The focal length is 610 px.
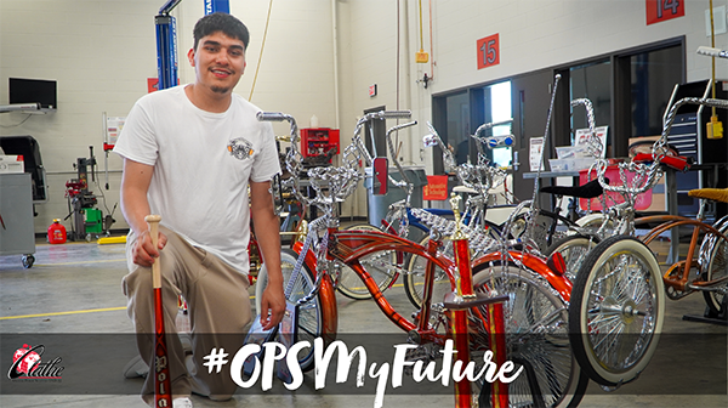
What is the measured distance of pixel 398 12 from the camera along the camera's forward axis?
33.2 feet

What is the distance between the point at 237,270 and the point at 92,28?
989 centimetres

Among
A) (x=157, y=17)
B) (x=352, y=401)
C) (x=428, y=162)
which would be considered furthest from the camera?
(x=428, y=162)

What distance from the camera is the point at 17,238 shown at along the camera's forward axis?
19.8 feet

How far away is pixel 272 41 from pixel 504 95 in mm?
4804

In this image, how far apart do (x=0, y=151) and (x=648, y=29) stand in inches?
287

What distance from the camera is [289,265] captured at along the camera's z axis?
255 centimetres

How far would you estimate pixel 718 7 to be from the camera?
18.5 feet

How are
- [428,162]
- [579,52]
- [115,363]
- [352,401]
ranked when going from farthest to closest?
[428,162]
[579,52]
[115,363]
[352,401]

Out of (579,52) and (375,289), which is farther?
(579,52)

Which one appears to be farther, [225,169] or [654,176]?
[654,176]

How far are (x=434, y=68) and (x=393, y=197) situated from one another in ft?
14.1

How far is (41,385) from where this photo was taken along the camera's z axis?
249 cm

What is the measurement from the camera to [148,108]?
1.81m

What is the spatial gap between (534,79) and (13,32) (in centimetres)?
826

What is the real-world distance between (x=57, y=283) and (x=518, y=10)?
632cm

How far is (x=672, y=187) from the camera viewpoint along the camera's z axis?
4.89 m

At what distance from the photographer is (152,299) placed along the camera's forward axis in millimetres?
1638

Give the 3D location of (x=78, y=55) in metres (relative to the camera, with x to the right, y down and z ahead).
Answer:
(-4.79, -2.49, 10.20)

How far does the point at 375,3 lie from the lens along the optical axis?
10844 millimetres

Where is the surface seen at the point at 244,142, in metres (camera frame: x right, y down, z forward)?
(-0.38, -0.20, 1.94)

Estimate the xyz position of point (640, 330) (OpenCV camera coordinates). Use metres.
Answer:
(0.85, 0.39, 1.87)

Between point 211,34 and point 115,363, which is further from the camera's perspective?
point 115,363
